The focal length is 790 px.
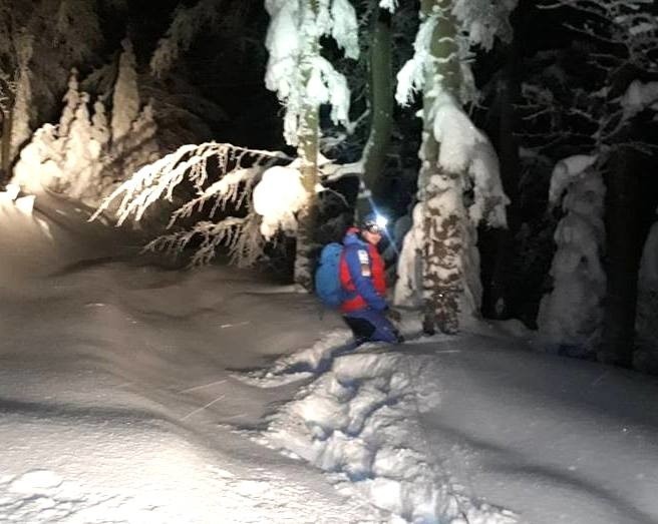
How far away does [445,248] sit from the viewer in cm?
940

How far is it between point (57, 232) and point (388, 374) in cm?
1015

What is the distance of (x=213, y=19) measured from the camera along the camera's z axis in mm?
14453

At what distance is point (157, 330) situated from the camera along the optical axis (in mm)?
9859

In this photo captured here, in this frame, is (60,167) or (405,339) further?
(60,167)

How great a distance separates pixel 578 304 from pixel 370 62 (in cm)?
543

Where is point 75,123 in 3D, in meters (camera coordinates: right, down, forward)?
(-6.74, -3.69, 21.12)

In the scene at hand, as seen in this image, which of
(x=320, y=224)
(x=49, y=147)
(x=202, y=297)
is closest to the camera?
(x=202, y=297)

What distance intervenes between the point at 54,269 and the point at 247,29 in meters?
6.00

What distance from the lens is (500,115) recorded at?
14.9 metres

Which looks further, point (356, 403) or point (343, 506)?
point (356, 403)

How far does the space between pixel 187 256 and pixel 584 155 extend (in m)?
9.20

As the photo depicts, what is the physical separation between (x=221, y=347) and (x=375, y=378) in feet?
7.18

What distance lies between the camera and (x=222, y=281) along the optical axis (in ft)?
44.0

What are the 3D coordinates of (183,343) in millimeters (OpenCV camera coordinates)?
(-1736, 967, 9438)

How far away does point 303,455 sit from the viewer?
6.42 metres

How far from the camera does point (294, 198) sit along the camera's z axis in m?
11.6

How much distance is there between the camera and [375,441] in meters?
6.66

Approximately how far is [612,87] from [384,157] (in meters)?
3.96

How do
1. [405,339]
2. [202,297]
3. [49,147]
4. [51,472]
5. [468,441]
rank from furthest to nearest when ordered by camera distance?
[49,147] → [202,297] → [405,339] → [468,441] → [51,472]

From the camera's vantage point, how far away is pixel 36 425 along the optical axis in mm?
5555

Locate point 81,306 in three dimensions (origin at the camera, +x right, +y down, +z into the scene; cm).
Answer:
(-312, 56, 1001)

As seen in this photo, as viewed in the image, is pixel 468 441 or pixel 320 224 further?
pixel 320 224
